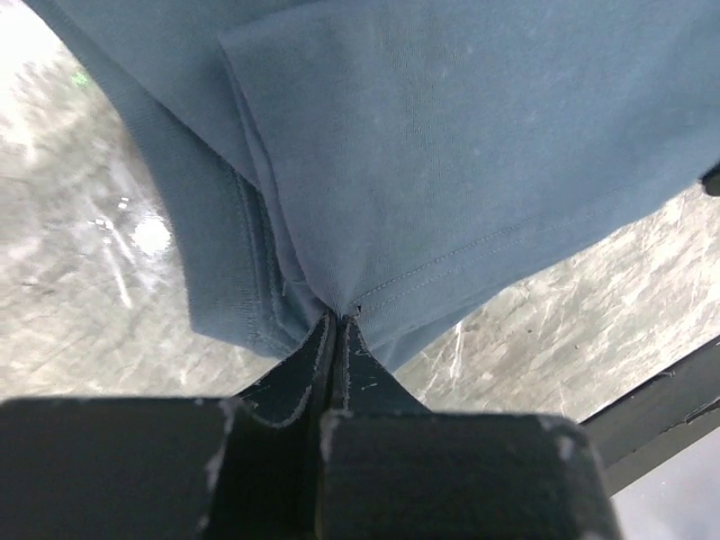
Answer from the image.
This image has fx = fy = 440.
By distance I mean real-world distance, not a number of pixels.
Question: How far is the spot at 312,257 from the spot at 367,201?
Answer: 26 mm

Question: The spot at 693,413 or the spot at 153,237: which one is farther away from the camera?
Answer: the spot at 693,413

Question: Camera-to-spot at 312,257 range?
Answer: 145 mm

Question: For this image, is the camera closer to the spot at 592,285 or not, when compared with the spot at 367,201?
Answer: nope

